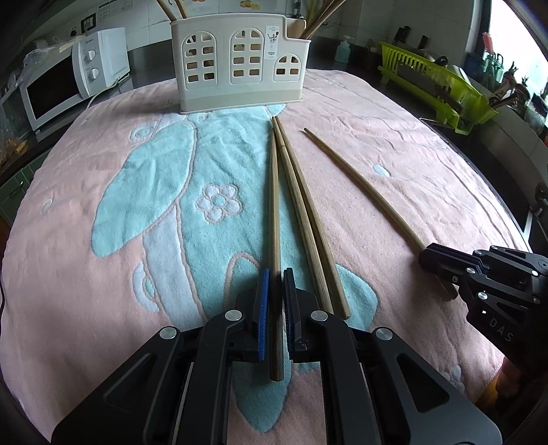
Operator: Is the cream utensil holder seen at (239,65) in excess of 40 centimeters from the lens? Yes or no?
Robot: no
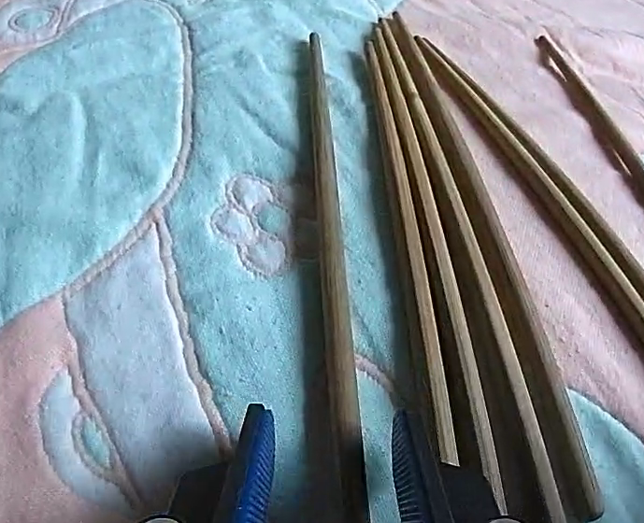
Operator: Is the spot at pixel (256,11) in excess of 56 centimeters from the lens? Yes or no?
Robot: no
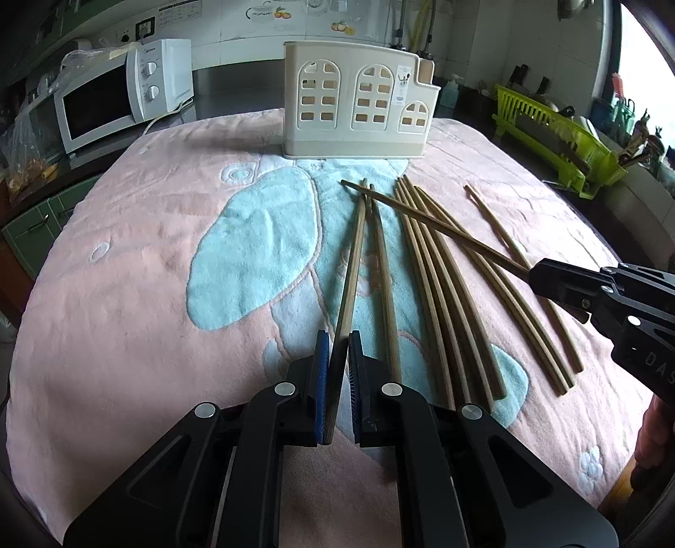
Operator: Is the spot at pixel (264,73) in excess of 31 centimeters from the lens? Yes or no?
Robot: yes
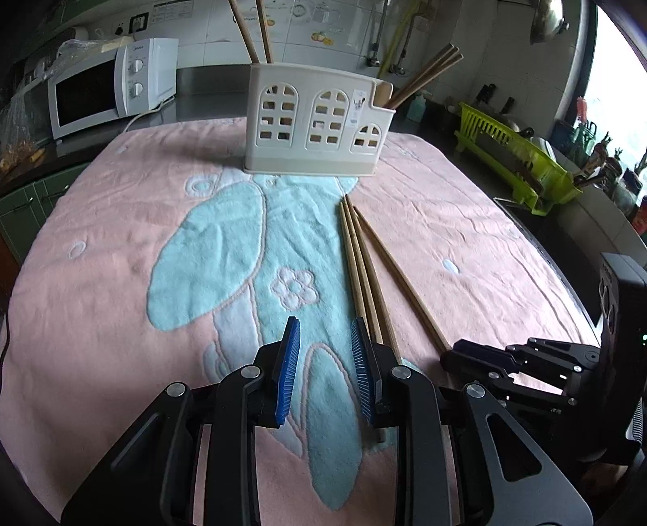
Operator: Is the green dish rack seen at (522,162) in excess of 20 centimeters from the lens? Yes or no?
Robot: yes
